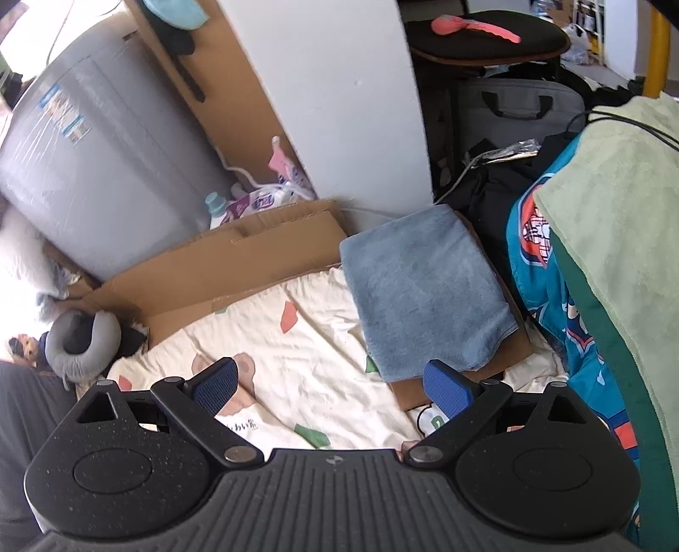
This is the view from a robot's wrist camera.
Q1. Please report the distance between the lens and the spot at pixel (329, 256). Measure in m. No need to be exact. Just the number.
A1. 0.75

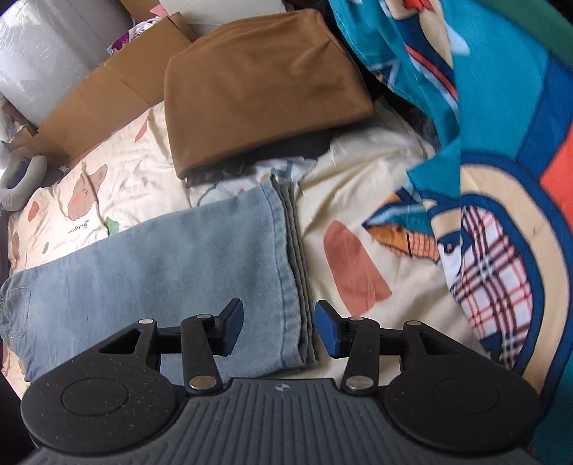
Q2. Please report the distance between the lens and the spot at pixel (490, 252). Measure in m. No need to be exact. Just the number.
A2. 0.12

